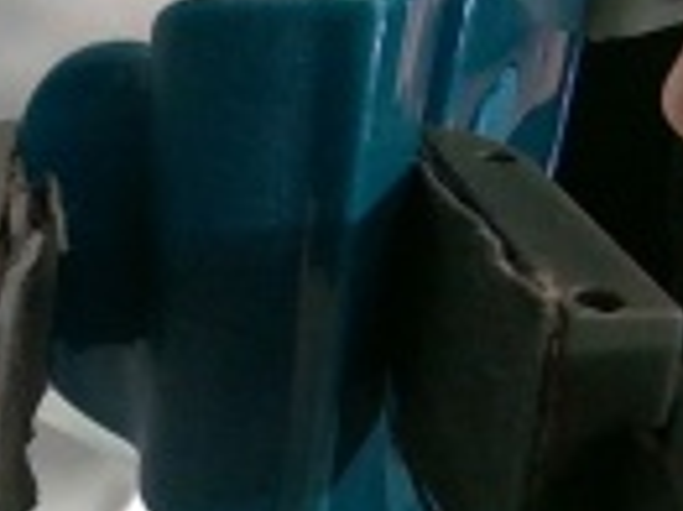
**Question:** From this vantage point, how far off is the spot at pixel (164, 378) in mm? Roughly is fine. Just the number.
**Answer:** 99

**Question:** Roughly how far is the spot at pixel (419, 148) from the spot at pixel (550, 482) in the actual scene in mm? Roughly is fine. Just the number.
**Answer:** 34

**Question:** What distance separates the spot at pixel (221, 44) from the camera in mm? Roughly is fine. Just the number.
**Answer:** 88

**Question:** Could you check if the spot at pixel (550, 482) is closer to the camera than 130 millimetres? True or false?
**Answer:** true

**Question:** Of the two, the spot at pixel (419, 232) and the spot at pixel (628, 419), which is closest to the camera?
**Answer:** spot at pixel (628, 419)

